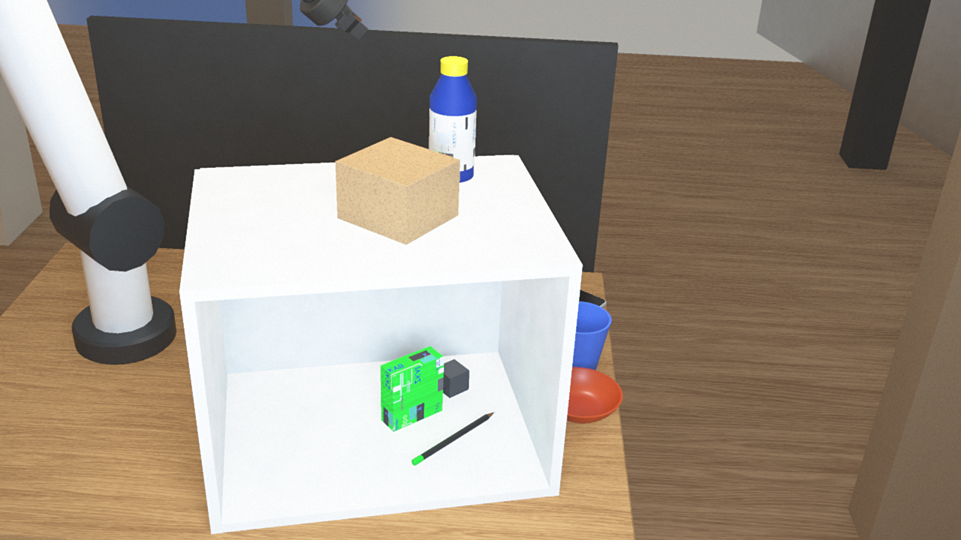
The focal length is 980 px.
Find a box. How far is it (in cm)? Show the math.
Position in the image: (411, 388)
Edges: (411, 353), (412, 423)
Span in pixels = sqrt((412 - 411)**2 + (423 - 353)**2) = 70 px
Physical span ~ 9.0 cm
Depth = focal length * physical span / span in pixels = 980 * 9.0 / 70 = 126.0 cm
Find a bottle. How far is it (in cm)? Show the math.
Position in the image: (454, 115)
Edges: (429, 119), (475, 119)
Span in pixels = 475 - 429 = 46 px
Physical span ~ 5.2 cm
Depth = focal length * physical span / span in pixels = 980 * 5.2 / 46 = 110.8 cm
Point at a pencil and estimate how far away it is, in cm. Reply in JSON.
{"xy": [450, 439], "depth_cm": 117.9}
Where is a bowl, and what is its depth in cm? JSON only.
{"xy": [591, 396], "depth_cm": 128.8}
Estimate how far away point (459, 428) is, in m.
1.21
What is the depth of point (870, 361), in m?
3.01
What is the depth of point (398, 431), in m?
1.20
